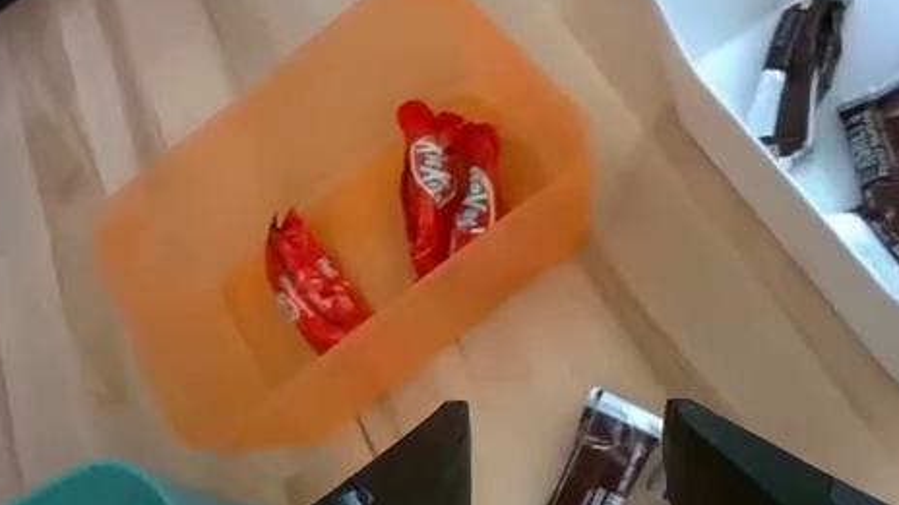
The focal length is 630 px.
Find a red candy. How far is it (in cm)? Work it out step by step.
Location: (434, 173)
Edges: (401, 190), (465, 187)
Size in the image = √((465 − 401)² + (190 − 187)²) = 64 px
Actual size ≈ 2.9 cm
Distance from the camera = focal length × actual size ÷ size in the image = 630 × 2.9 ÷ 64 = 28.5 cm
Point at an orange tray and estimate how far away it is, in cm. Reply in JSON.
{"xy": [301, 148], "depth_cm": 28.7}
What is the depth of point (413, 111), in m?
0.282
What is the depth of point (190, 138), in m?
0.256
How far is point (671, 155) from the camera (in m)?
0.275
